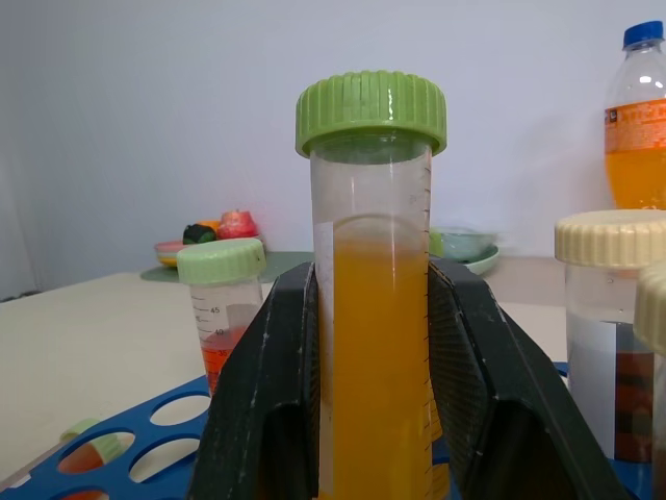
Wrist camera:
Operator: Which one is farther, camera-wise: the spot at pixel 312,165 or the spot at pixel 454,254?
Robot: The spot at pixel 454,254.
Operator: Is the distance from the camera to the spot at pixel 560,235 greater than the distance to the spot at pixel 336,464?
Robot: Yes.
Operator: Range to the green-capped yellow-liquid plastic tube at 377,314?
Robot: 8.0 cm.
